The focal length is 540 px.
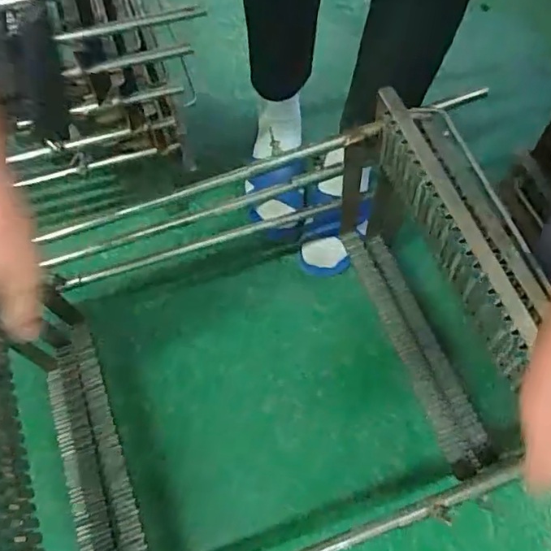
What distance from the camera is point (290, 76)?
0.78m

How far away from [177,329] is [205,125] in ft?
1.42

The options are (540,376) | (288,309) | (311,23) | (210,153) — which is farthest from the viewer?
(210,153)

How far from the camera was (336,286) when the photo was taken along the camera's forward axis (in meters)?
0.88

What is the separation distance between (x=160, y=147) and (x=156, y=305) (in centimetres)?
25.4

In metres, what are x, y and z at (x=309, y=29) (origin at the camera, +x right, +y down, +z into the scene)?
(0.050, -0.347, 0.788)

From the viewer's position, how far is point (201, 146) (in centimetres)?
107.0

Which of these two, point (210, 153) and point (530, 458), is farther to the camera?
point (210, 153)

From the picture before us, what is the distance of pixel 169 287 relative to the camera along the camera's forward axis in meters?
0.90

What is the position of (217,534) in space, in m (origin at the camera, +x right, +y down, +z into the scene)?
(-0.078, 0.352, 0.714)

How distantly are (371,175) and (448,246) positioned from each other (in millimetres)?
174

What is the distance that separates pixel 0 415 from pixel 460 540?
0.58 meters

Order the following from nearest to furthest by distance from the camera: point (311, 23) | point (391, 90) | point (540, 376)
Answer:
point (540, 376) < point (391, 90) < point (311, 23)

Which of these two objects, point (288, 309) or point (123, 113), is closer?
point (123, 113)

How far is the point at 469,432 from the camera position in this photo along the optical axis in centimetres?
65.2

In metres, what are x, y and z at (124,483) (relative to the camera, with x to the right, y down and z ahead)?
(-0.179, 0.250, 0.640)

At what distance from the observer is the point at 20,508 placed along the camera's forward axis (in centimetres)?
48.1

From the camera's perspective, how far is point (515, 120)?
117.1cm

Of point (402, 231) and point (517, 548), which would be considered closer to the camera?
point (517, 548)

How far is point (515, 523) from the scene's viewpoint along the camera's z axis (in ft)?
2.30

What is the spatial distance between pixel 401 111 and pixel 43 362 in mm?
644

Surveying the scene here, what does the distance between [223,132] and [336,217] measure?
34.6 centimetres

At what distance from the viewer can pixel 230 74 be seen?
109.1cm
